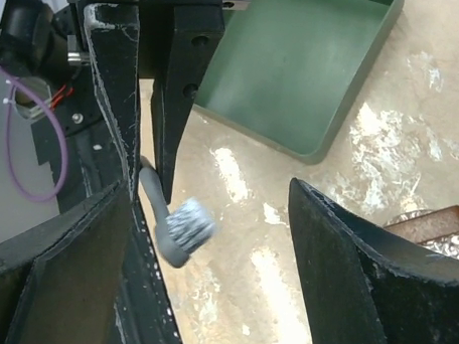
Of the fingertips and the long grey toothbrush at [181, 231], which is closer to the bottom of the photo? the long grey toothbrush at [181, 231]
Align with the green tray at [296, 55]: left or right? right
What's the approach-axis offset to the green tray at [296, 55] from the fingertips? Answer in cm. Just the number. 27.5
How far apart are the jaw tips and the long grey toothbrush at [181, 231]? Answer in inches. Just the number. 1.6
